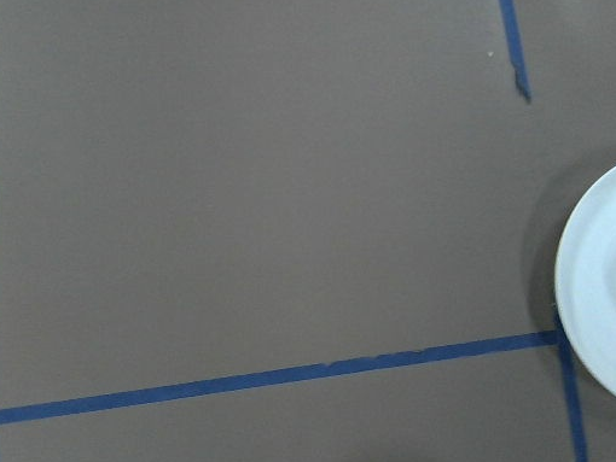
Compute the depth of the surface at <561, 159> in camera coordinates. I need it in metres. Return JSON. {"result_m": 0.412}
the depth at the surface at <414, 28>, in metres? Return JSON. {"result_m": 0.422}
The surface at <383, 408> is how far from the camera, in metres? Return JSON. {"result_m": 0.386}
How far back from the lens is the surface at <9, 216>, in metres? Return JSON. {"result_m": 0.393}
